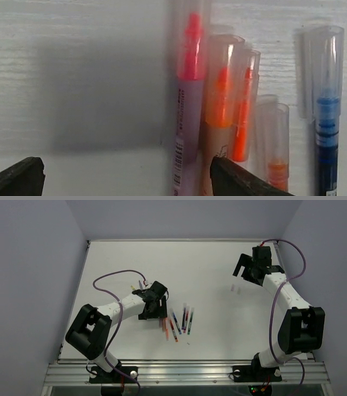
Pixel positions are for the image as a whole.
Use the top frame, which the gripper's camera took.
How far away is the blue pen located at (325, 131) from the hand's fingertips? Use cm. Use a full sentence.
The Euclidean distance from the gripper fingertips to the blue pen located at (325, 131) is 9.4 cm.

